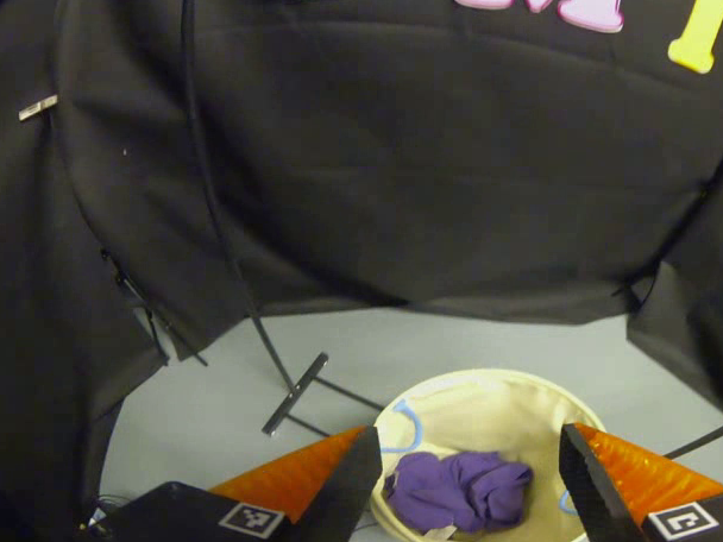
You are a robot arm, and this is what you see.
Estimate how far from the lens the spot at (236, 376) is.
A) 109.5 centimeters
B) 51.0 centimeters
A
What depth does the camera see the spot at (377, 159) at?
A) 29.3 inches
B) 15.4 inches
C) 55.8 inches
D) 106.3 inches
A
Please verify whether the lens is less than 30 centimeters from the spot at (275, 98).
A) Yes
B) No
B
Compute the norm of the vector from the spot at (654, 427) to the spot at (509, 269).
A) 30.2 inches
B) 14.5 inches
A
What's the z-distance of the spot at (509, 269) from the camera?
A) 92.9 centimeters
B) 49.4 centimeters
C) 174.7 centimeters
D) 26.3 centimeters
A
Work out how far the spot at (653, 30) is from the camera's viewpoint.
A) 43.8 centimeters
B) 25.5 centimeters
A
